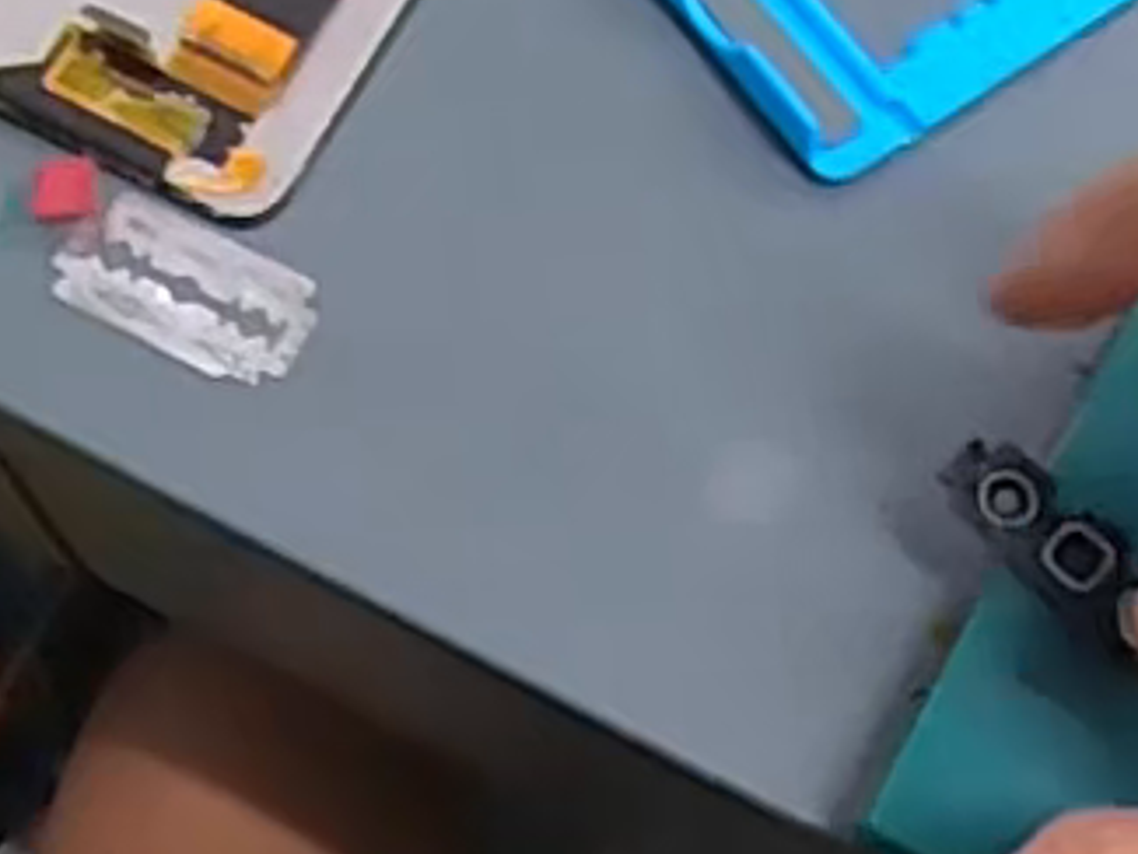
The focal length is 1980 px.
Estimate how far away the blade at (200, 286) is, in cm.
31.6
